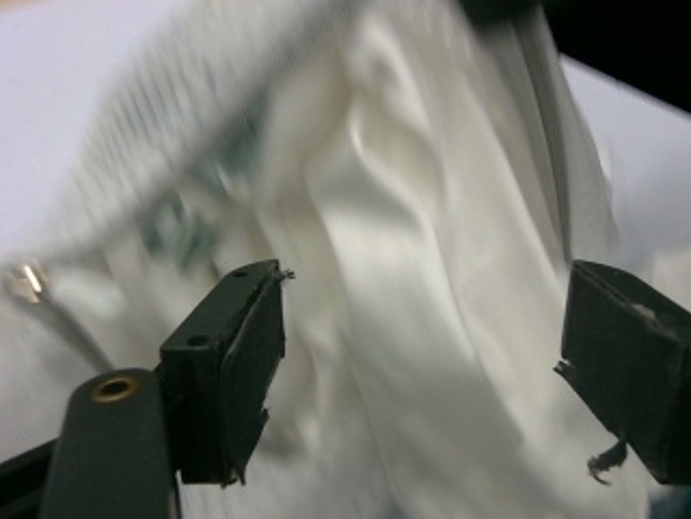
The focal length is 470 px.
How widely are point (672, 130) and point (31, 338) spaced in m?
0.43

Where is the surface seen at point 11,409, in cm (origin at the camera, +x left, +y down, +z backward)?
(12.7, 5.8, -19.0)

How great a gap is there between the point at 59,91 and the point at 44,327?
0.17 meters

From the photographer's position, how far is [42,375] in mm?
199

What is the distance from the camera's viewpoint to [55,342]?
208mm

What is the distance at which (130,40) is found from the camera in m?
0.34

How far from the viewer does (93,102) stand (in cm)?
30.0

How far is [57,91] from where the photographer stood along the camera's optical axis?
30.2 cm

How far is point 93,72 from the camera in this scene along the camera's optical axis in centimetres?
31.7

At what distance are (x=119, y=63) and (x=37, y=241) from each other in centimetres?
15.0

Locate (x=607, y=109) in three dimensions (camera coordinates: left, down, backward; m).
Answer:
(-0.207, -0.119, -0.352)

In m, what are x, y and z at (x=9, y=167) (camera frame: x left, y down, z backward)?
(0.176, -0.048, -0.262)

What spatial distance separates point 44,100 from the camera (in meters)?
0.29

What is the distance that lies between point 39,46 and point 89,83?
51 mm

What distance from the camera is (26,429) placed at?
7.33 inches

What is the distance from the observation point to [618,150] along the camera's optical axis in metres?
0.32
